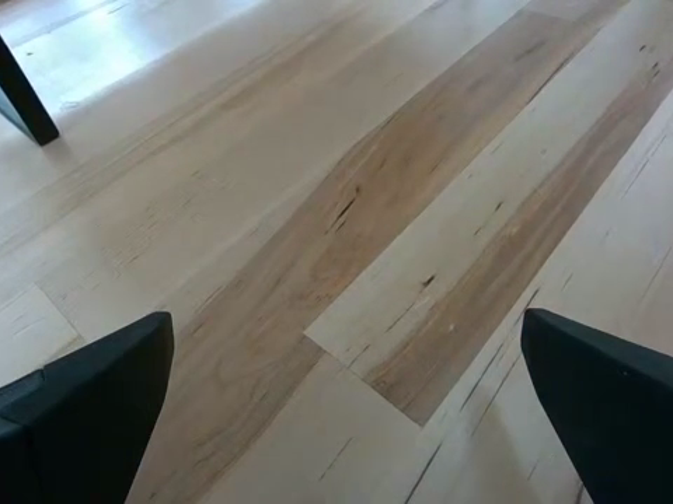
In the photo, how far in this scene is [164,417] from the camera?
5.02 inches

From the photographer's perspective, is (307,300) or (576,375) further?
(307,300)

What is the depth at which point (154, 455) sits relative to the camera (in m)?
0.121

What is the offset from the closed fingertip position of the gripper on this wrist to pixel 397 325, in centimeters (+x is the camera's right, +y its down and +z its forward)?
(1.6, 0.3, 3.5)

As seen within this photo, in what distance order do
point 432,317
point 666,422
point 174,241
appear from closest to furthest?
point 666,422 → point 432,317 → point 174,241

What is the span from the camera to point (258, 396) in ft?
0.431

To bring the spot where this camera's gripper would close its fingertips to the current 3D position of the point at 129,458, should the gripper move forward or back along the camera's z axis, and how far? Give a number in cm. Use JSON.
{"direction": "back", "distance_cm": 2.6}

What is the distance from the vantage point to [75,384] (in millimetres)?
68

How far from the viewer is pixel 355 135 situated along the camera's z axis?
20.3 centimetres

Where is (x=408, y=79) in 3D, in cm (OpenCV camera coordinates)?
(3.5, -8.5, 22.7)

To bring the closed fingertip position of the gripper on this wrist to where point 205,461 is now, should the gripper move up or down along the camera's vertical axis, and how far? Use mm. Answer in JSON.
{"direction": "down", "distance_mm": 37}

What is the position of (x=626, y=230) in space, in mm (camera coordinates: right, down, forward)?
(102, -8, 166)

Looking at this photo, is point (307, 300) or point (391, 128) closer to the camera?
point (307, 300)

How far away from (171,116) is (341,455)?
0.568ft

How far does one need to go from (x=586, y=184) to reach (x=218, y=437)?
16.1 cm

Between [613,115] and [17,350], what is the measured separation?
0.827 feet

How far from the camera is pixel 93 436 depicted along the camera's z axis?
71mm

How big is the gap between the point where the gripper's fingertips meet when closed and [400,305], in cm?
4.4

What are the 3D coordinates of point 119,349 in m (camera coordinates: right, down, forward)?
(-0.041, 0.018, 0.082)

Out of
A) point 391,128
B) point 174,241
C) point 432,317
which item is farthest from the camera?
point 391,128

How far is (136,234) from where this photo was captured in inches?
6.73

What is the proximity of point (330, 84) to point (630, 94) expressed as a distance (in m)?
0.137

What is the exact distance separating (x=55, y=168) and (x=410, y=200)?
0.157 metres

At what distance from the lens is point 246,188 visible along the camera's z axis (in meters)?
0.184

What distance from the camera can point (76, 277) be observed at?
0.521 feet

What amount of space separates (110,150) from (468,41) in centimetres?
19.1

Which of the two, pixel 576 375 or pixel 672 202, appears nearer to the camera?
pixel 576 375
